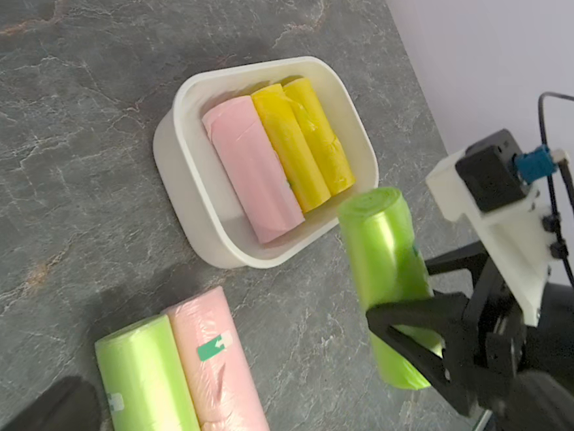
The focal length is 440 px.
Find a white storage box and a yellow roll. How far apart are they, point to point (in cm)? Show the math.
White storage box: pixel (195, 180), depth ≈ 35.2 cm
Yellow roll: pixel (273, 107), depth ≈ 43.8 cm
Gap across the image ≈ 8.6 cm
Depth gap = 43.8 − 35.2 = 8.6 cm
Straight-line distance = √(gap across the image² + depth gap²) = √(8.6² + 8.6²) = 12.2 cm
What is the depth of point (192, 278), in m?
0.376
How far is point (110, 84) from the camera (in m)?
0.385
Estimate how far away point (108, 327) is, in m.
0.319
